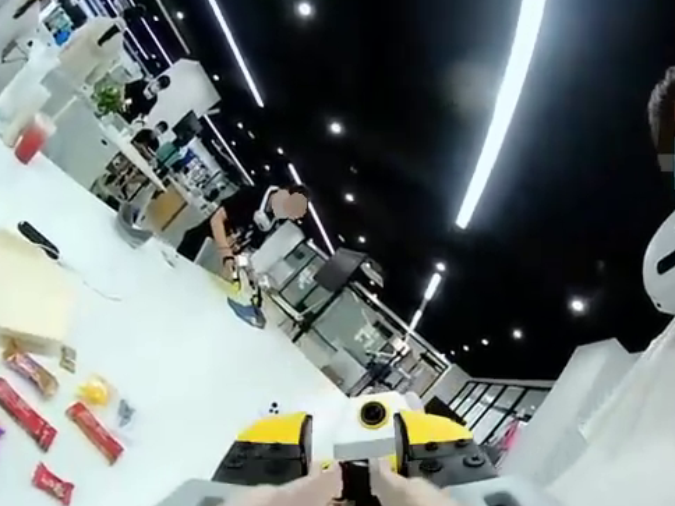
[INFO] camera-to-surface at 421,324 distance (feet): 19.9
[INFO] distance from camera to the white table at pixel 172,350 (feet): 1.8
[INFO] distance from camera to the surface at 141,402 (feet): 1.1
